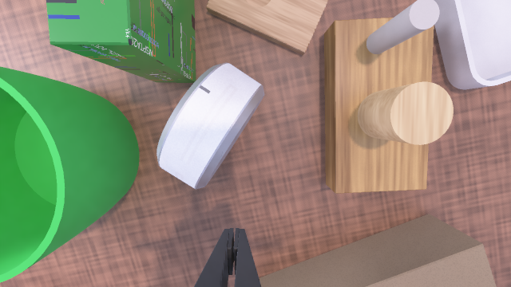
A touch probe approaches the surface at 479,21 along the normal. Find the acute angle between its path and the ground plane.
90°
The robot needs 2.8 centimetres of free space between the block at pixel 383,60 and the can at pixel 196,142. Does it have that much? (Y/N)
Y
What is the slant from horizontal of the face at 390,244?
90°
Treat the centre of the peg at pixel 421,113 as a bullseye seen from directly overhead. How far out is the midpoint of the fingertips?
13.0 centimetres
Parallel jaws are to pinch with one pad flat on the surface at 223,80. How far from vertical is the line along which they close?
43°
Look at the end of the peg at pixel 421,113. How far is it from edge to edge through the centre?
3.7 centimetres
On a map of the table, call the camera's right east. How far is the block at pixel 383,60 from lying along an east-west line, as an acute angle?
87°
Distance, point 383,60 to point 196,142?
15.2 centimetres
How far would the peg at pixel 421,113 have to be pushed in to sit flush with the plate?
4.2 centimetres
